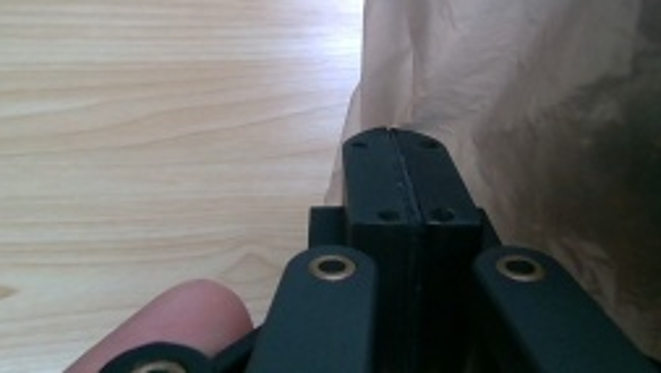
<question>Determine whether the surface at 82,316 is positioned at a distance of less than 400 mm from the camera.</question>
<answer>Yes</answer>
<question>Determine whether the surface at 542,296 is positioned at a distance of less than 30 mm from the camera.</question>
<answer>No</answer>
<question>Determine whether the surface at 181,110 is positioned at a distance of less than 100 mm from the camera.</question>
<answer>No</answer>
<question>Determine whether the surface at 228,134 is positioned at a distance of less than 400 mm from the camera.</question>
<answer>Yes</answer>
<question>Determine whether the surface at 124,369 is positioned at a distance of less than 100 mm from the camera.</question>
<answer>Yes</answer>
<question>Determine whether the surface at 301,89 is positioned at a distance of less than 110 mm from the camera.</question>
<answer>No</answer>
